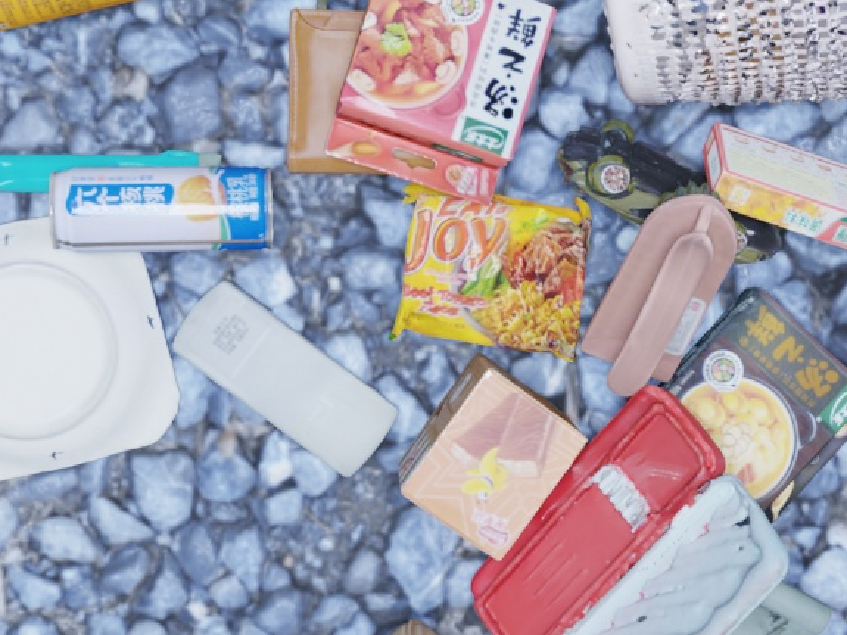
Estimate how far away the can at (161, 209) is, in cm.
85.0
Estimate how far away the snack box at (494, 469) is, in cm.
86.2
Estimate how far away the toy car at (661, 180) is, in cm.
87.7
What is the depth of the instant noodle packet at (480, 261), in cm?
88.2
